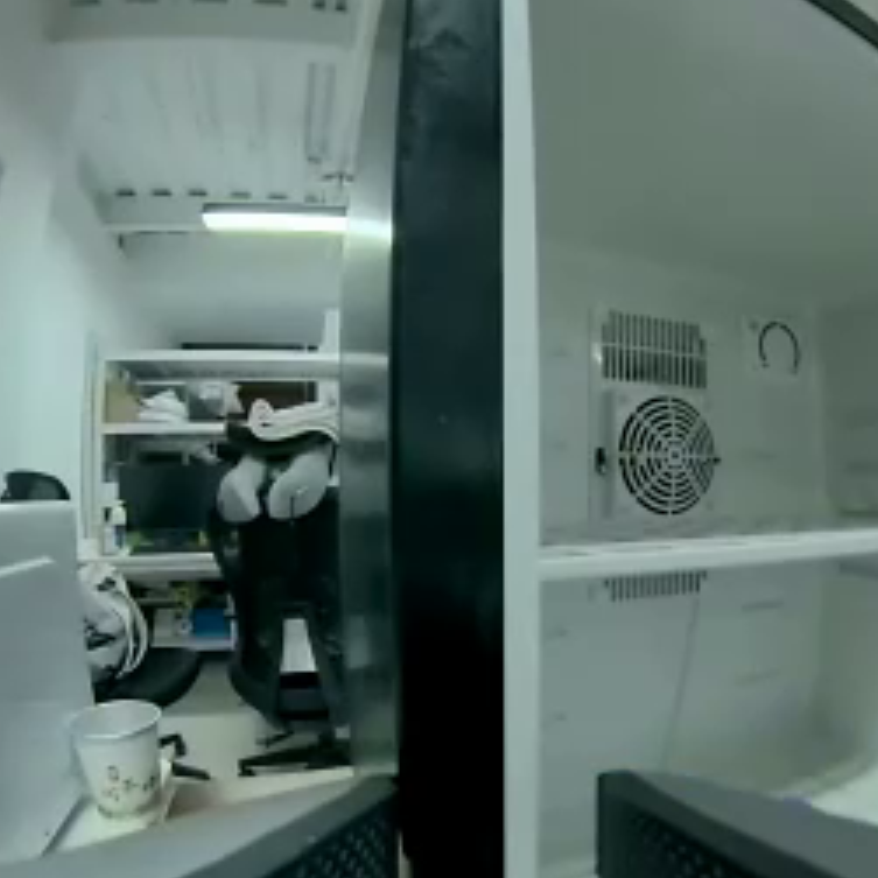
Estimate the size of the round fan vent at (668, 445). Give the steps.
Actual span ~ 8.1 cm
Edge pixels: (668, 397), (668, 515)
Span in the image = 515 - 397 = 118 px
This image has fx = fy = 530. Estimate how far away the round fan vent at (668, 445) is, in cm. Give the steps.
Depth = focal length * actual span / span in the image = 530 * 8.1 / 118 = 36.4 cm
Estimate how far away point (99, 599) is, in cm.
144.7
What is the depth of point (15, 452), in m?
1.663
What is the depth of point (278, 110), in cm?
213.0
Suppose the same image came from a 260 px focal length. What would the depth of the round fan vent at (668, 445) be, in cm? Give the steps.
Depth = focal length * actual span / span in the image = 260 * 8.1 / 118 = 17.8 cm
